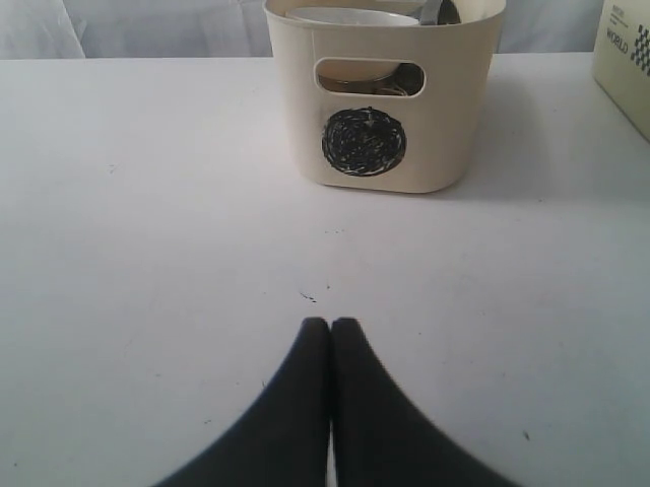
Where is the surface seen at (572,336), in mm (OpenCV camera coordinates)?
(149, 69, 302)

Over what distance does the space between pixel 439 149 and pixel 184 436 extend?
0.265 meters

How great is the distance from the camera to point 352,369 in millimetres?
91

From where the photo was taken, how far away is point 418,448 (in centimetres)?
6.7

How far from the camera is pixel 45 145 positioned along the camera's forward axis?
1.698ft

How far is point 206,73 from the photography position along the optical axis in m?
0.655

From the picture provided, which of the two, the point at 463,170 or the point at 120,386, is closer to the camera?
the point at 120,386

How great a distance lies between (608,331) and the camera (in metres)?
0.304

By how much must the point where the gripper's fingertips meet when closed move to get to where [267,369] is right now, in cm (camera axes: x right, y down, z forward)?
(-3.4, 5.5, 17.2)

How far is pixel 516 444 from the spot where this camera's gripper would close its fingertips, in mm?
180

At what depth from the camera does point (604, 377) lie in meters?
0.279

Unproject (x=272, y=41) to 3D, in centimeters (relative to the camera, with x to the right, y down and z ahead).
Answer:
(-3.7, -13.2, 36.8)

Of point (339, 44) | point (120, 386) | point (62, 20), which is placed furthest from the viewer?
point (62, 20)

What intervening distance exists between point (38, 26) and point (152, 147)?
42.0cm

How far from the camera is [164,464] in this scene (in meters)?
0.252

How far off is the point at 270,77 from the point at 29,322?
0.415 m

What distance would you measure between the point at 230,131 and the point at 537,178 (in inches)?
11.96

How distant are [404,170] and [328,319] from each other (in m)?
0.147

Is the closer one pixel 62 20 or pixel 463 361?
pixel 463 361

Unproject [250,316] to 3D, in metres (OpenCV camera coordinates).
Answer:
(-0.047, 0.062, 0.324)

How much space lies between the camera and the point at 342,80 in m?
0.382

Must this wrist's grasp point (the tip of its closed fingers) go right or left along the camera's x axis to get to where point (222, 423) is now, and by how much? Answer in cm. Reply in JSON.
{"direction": "left", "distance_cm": 5.5}

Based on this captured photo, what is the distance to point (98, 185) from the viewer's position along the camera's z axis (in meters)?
0.455

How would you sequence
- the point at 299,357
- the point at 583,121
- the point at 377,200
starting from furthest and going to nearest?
the point at 583,121
the point at 377,200
the point at 299,357

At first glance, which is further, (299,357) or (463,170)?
(463,170)

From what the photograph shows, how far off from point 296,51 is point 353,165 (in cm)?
10.2

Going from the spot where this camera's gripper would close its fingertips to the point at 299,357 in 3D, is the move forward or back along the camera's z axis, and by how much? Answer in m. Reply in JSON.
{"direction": "back", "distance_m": 0.025}
